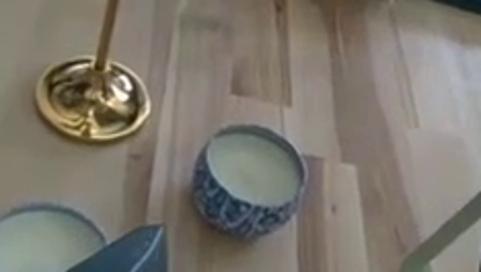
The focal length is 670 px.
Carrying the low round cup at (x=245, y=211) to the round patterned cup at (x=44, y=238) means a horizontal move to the left in the frame.
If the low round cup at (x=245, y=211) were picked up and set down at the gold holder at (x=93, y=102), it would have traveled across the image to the left.
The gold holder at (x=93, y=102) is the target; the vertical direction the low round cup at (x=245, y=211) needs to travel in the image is up.
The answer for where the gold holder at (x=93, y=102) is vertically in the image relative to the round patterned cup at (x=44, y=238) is up.
